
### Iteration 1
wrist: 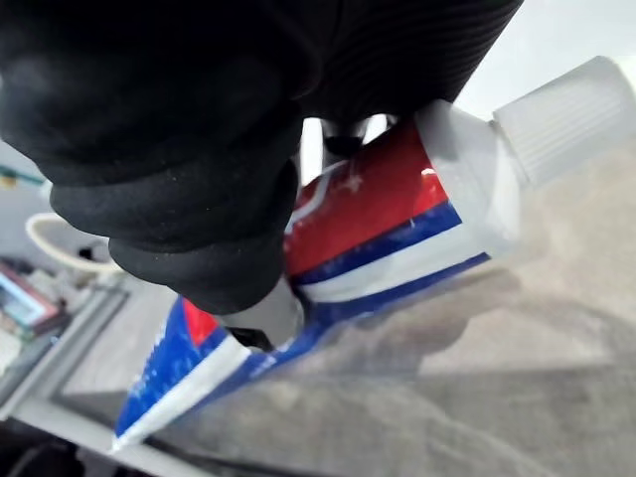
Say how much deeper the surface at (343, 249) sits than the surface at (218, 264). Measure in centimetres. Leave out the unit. 3.5
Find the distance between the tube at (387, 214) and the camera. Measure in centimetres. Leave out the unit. 9.1

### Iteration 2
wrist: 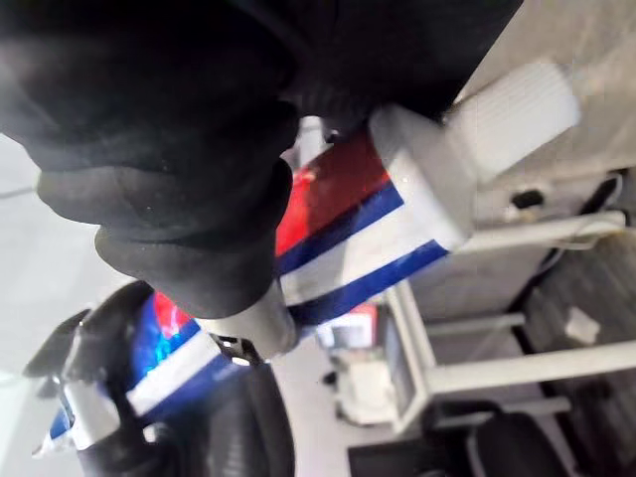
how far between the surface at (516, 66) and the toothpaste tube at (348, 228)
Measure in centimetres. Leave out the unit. 15.1

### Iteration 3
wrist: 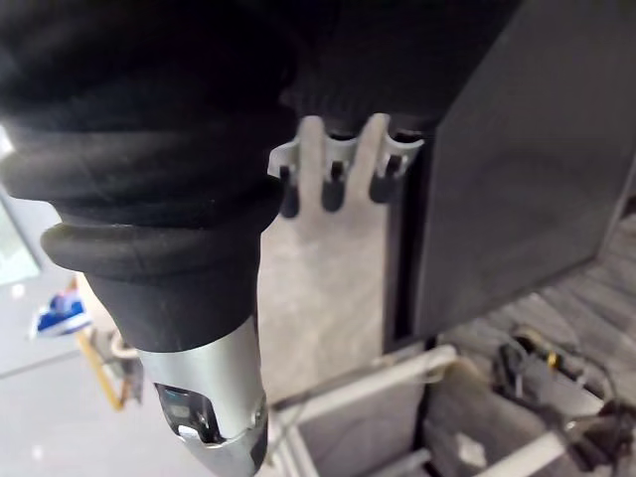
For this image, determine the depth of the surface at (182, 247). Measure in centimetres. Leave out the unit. 5.6
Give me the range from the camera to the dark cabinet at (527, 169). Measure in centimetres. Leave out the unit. 31.5
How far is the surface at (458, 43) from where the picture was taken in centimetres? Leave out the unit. 6.1
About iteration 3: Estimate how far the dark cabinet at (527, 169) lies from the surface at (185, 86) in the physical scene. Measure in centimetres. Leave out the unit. 37.3
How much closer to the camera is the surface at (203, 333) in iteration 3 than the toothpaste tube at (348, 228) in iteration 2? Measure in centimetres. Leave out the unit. 2.9
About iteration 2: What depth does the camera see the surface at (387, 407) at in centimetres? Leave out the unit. 95.0
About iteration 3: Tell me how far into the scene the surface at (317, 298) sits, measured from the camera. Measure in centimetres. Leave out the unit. 27.7
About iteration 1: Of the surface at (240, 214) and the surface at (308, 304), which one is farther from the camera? surface at (308, 304)
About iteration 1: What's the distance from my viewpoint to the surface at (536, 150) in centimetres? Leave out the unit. 7.6
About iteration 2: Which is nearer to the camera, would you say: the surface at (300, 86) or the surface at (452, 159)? surface at (300, 86)
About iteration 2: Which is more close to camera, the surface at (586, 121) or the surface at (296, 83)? surface at (296, 83)
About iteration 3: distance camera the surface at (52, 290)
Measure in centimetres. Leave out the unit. 61.9
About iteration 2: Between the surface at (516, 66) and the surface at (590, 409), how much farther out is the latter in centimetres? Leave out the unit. 84.5
